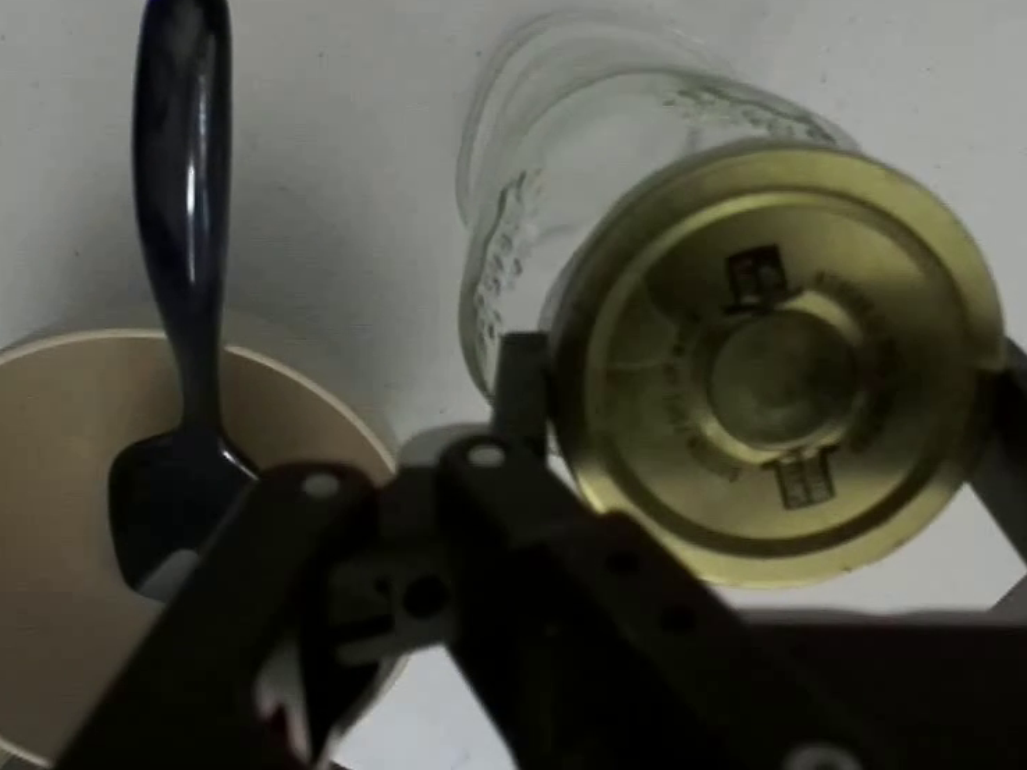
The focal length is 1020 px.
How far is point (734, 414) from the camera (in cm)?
14.9
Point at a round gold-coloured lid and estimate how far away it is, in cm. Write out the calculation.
Position in the image: (779, 343)
Endpoints: (592, 236), (963, 481)
Size in the image = sqrt((963 - 592)^2 + (481 - 236)^2) = 445 px
Actual size: about 6.6 cm
Distance from the camera = focal length * actual size / size in the image = 1020 * 6.6 / 445 = 15.1 cm
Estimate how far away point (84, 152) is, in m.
0.306
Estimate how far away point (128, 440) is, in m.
0.326
